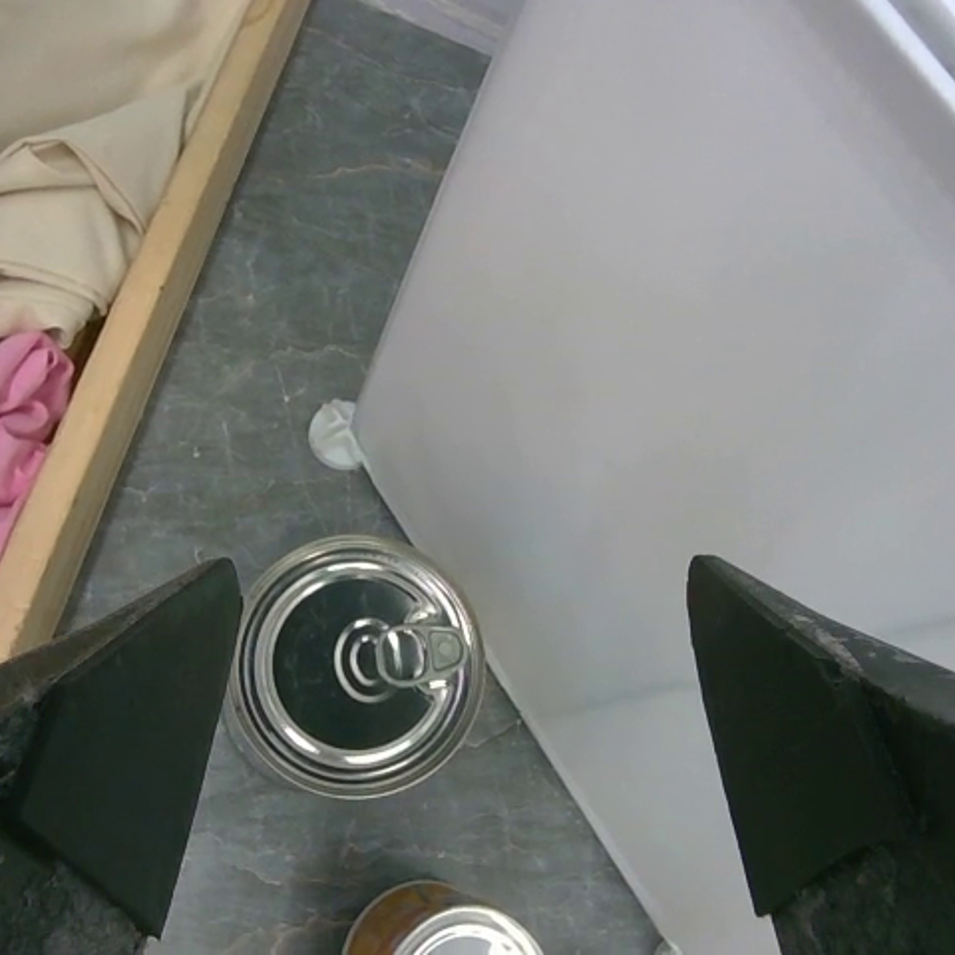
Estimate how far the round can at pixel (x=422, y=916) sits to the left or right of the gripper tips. Left 0.015 meters
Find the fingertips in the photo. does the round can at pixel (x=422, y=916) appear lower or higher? Lower
